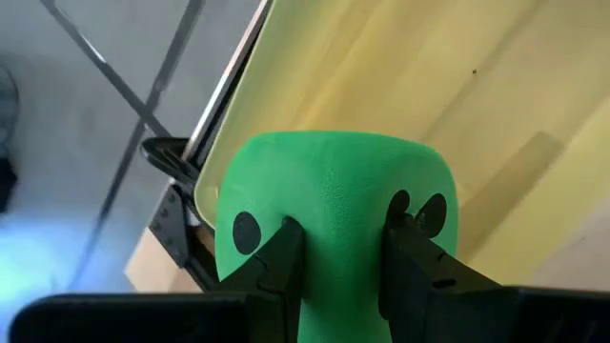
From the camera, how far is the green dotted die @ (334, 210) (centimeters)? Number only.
8.5
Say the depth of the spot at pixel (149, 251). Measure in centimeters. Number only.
36.2
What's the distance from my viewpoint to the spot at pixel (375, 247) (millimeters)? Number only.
88
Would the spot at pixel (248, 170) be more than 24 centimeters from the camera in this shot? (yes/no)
No.
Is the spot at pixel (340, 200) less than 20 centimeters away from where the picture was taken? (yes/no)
Yes.
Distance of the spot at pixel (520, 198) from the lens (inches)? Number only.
7.3
